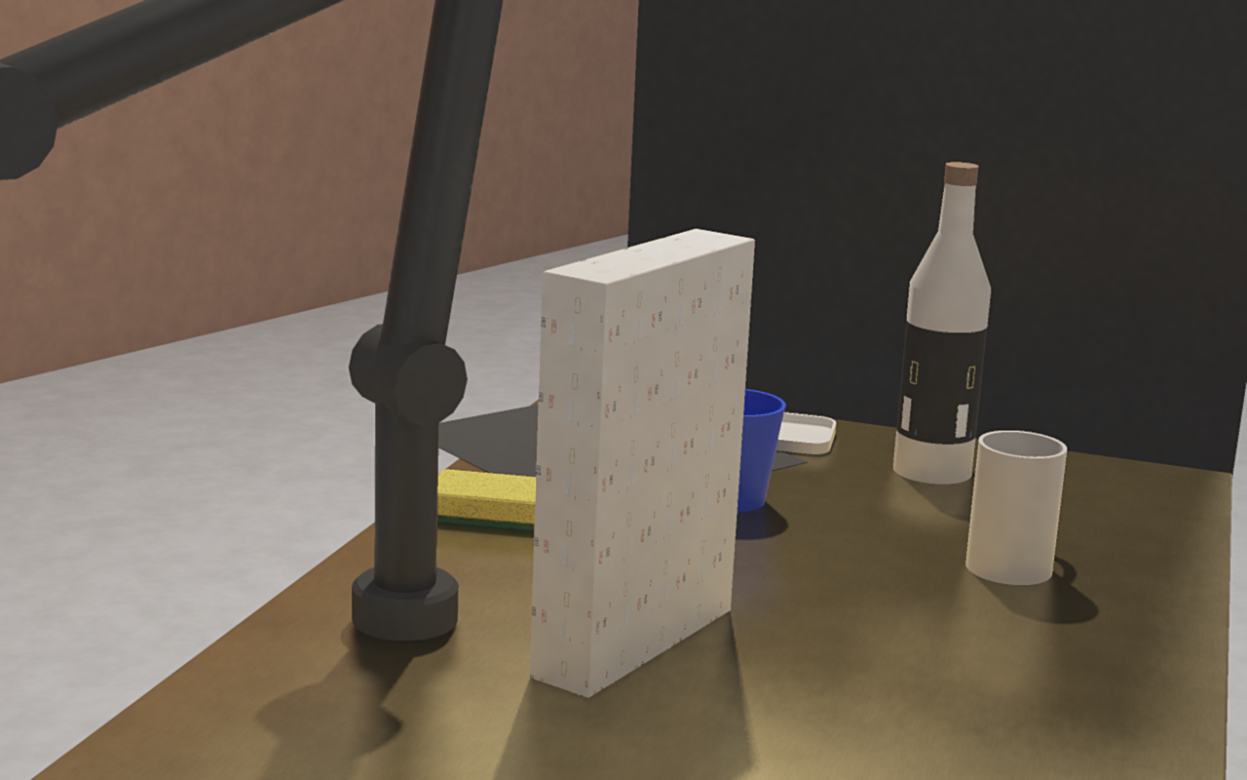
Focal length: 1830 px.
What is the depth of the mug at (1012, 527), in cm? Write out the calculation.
True size ≈ 13.2 cm
Edges: (1006, 584), (1024, 431)
Size in the image = sqrt((1024 - 1006)^2 + (584 - 431)^2) = 154 px
Depth = focal length * true size / size in the image = 1830 * 13.2 / 154 = 156.9 cm
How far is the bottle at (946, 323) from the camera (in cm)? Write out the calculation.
True size ≈ 30.5 cm
Edges: (932, 483), (962, 163)
Size in the image = sqrt((962 - 932)^2 + (483 - 163)^2) = 321 px
Depth = focal length * true size / size in the image = 1830 * 30.5 / 321 = 173.9 cm
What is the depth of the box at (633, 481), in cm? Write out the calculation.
True size ≈ 31.2 cm
Edges: (621, 677), (649, 242)
Size in the image = sqrt((649 - 621)^2 + (677 - 242)^2) = 436 px
Depth = focal length * true size / size in the image = 1830 * 31.2 / 436 = 131.0 cm
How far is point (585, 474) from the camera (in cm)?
123.9
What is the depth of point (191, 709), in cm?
123.9
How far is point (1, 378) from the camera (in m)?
4.241
